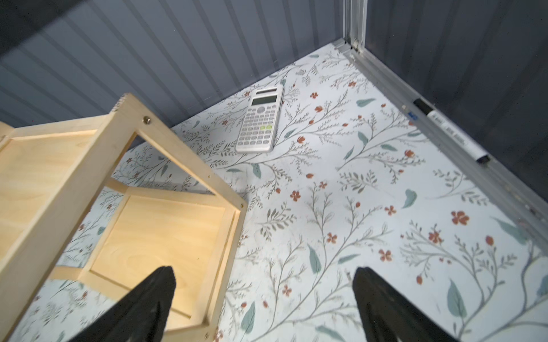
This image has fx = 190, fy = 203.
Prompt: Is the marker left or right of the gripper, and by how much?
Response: right 28.7 cm

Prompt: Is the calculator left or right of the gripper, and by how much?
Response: left 1.3 cm

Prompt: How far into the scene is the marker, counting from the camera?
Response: 29.8 cm

